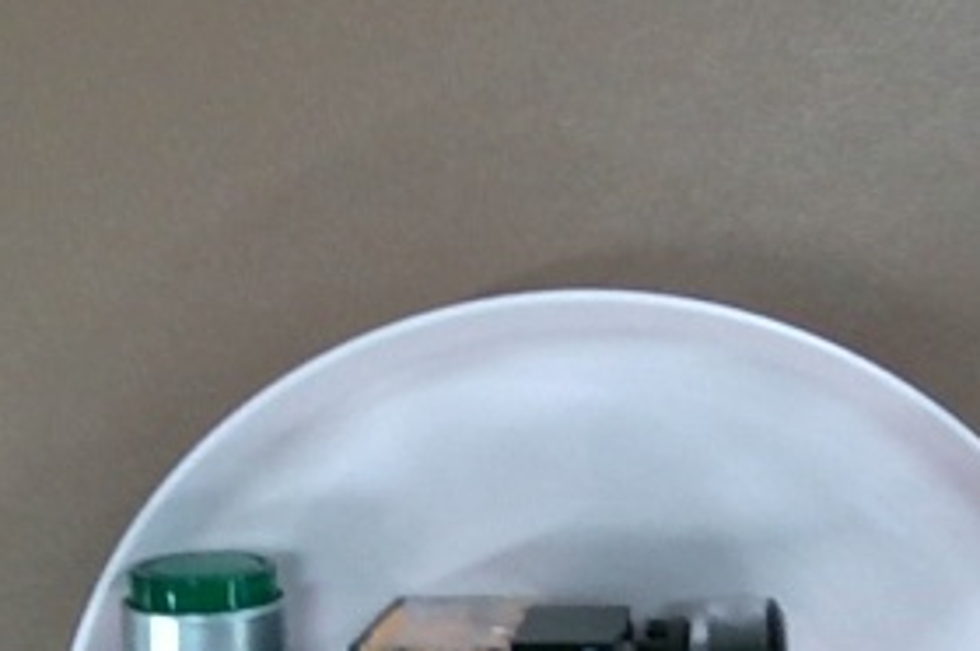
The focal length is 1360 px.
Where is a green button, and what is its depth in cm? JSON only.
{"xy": [222, 579], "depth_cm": 21.4}
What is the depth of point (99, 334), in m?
0.233
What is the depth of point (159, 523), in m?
0.223
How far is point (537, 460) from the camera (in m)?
0.229
